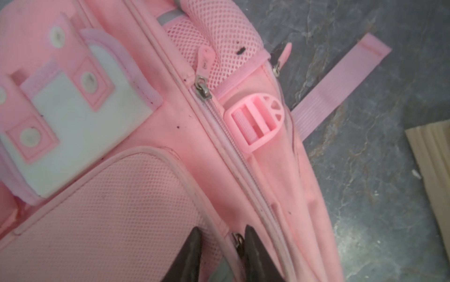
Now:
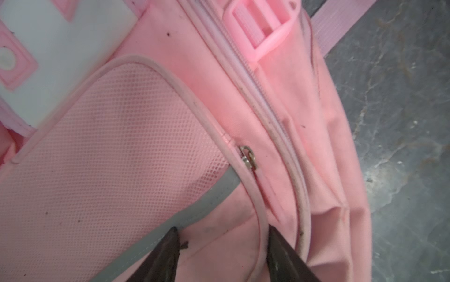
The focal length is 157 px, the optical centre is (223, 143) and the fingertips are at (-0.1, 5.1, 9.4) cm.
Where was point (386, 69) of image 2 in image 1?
[355, 192]
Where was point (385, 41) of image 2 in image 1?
[354, 169]
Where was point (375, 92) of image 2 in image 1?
[346, 209]
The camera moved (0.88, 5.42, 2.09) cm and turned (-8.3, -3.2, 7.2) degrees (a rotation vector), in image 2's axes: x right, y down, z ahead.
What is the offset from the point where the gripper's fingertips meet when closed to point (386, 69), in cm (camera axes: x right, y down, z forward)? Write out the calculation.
Same point in image 1: (355, 192)
Lens distortion: small, but non-square pixels can throw off triangulation
Depth by eye ~ 11.2 cm
Right of the camera ~ 11.7 cm
Down from the camera ~ -4.9 cm
Offset = (right, down, depth) - fingertips = (11.7, -4.9, 11.2) - (-0.1, 5.1, 9.4) = (11.8, -10.0, 1.8) cm
Between the fingers? no
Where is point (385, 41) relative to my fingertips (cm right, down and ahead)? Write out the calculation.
Same point in image 1: (354, 169)
Lens distortion: small, but non-square pixels can throw off triangulation
Depth by eye ~ 11.1 cm
Right of the camera ~ 11.5 cm
Down from the camera ~ -6.7 cm
Offset = (right, down, depth) - fingertips = (11.5, -6.7, 11.1) - (-0.1, 5.1, 9.4) = (11.6, -11.8, 1.7) cm
Between the fingers? no
